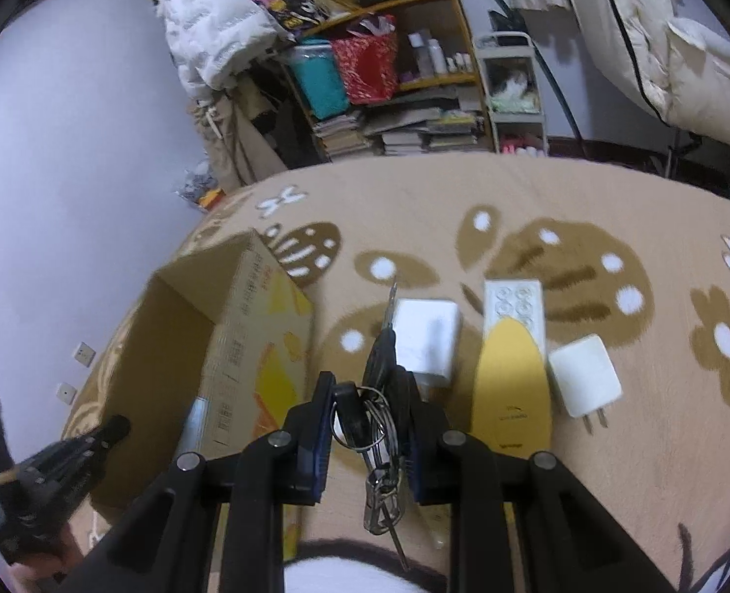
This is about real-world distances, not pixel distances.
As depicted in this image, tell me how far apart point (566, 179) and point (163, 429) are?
1.749ft

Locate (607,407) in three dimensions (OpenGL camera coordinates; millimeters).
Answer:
(168, -75, -149)

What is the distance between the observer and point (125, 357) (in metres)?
0.204

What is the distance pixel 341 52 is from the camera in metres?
0.729

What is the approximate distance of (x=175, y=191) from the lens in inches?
43.59

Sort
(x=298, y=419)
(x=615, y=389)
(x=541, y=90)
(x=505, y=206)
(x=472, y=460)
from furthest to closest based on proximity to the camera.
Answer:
1. (x=541, y=90)
2. (x=505, y=206)
3. (x=615, y=389)
4. (x=298, y=419)
5. (x=472, y=460)

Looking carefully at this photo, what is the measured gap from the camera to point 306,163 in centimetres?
125.8

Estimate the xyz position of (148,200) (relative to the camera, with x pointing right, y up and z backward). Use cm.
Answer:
(-93.6, 42.4, -102.5)

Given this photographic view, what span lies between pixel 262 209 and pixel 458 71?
0.841 m

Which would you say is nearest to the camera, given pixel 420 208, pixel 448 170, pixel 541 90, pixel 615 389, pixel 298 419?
pixel 298 419

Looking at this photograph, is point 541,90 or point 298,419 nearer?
point 298,419

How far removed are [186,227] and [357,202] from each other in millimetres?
1161

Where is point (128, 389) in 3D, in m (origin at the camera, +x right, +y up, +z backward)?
(-0.208, -0.080, -0.198)

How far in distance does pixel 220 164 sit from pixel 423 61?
888 millimetres

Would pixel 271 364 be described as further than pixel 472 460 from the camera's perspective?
Yes

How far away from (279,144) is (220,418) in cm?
126.9

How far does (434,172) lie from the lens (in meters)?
0.395

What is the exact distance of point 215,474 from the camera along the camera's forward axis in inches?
2.51

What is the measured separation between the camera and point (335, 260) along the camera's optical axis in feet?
1.095

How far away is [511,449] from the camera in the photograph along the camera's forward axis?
0.513 feet

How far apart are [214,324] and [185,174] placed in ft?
3.912

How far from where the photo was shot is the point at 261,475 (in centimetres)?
6.1

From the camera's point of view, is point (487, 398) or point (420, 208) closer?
point (487, 398)
